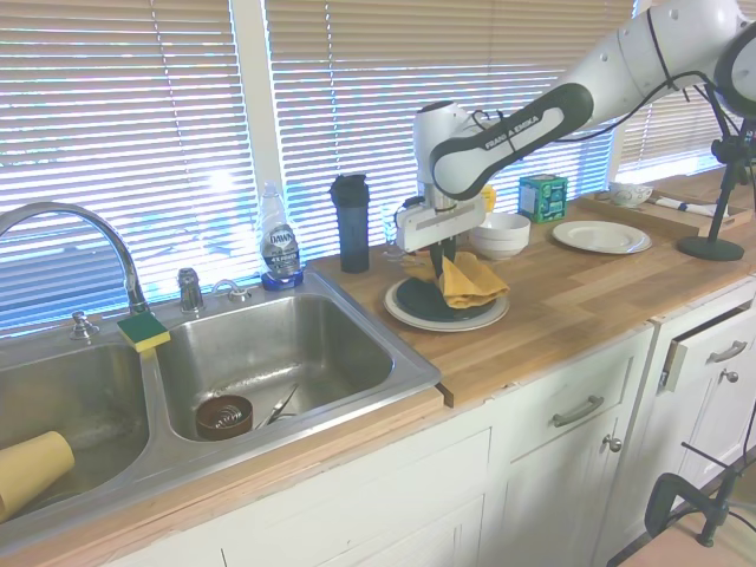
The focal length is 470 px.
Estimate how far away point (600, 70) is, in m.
0.61
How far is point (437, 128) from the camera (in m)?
0.80
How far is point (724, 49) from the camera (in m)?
0.56
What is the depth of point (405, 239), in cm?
88.5
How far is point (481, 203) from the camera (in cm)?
93.7
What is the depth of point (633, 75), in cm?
59.5
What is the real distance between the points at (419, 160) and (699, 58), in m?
0.42
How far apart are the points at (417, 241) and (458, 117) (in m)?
0.23
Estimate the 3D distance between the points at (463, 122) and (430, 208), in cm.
16.7
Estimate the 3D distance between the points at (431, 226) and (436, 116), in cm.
20.4
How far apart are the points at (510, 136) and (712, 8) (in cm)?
25.6
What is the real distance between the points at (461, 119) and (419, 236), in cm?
22.3
